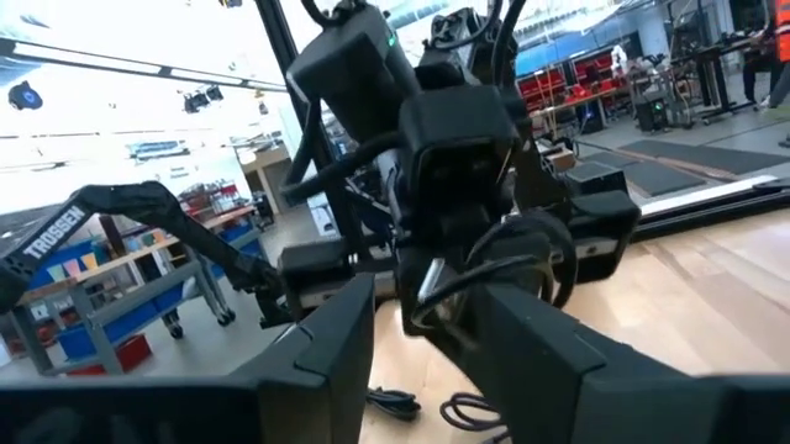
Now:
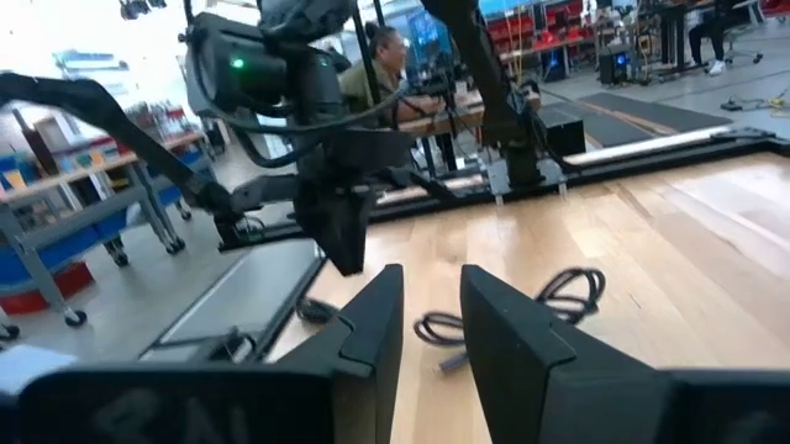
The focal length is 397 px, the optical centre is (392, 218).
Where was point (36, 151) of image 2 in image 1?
[108, 234]
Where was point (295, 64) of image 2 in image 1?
moved
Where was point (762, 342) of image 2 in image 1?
out of view
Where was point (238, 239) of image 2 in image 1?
[280, 313]
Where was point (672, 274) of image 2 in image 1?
[717, 344]
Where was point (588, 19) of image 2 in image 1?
[619, 70]
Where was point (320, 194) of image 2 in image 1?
moved
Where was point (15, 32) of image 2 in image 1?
[101, 133]
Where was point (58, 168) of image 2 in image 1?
[126, 248]
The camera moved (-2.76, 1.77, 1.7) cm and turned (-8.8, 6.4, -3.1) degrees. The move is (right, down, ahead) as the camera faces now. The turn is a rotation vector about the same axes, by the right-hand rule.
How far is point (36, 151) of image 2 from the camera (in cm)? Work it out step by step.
In image 1: (108, 234)
Lens distortion: small
Corrected for the turn = (108, 234) rotated by (8.8, -6.4, 3.1) degrees = (33, 153)
Disparity in x = 33 − 36 = -3 px, too small to triangulate
Estimated depth ≈ 252.2 cm
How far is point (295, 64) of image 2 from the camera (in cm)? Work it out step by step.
In image 1: it moved, so can't triangulate
Estimated depth ≈ 33.4 cm
